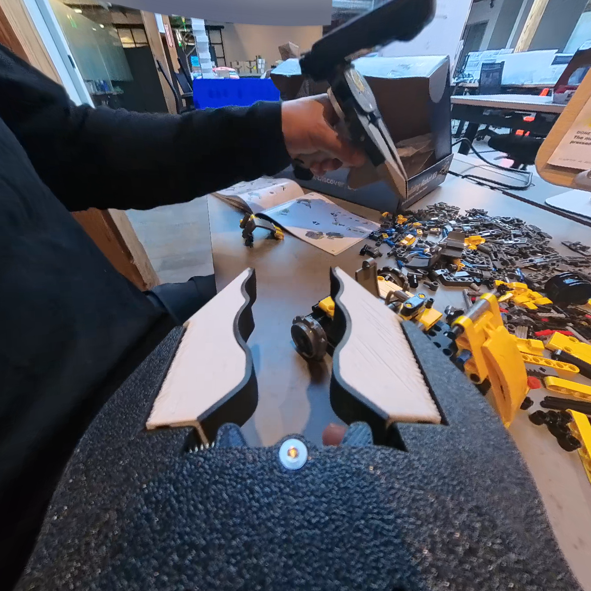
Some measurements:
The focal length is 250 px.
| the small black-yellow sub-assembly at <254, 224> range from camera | 350 mm |
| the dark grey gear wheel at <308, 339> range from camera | 193 mm |
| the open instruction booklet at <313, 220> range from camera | 411 mm |
